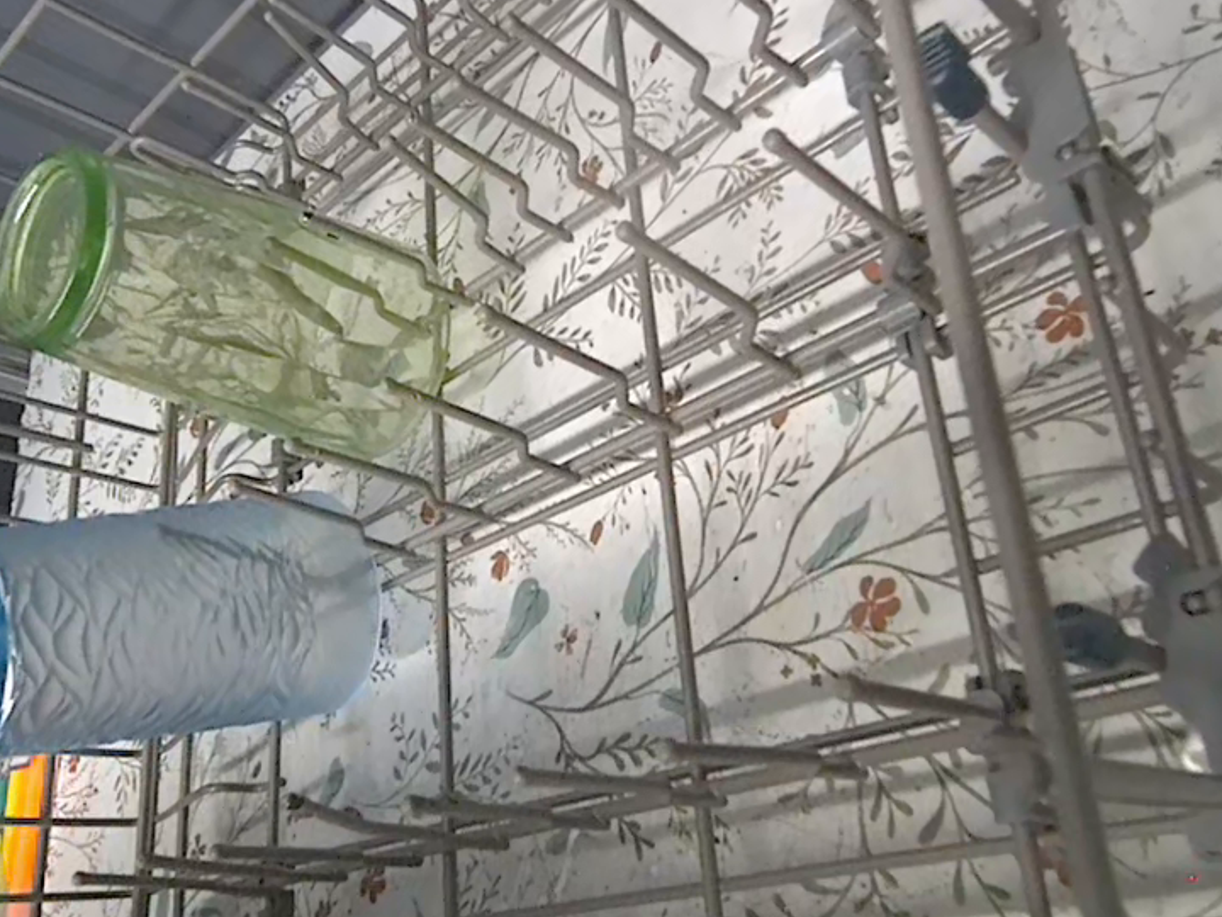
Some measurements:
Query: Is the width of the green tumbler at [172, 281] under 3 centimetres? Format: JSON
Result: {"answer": false}
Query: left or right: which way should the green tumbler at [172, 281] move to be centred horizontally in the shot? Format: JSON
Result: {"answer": "right"}
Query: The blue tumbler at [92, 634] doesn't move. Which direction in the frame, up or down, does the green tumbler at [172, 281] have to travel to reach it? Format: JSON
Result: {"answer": "down"}
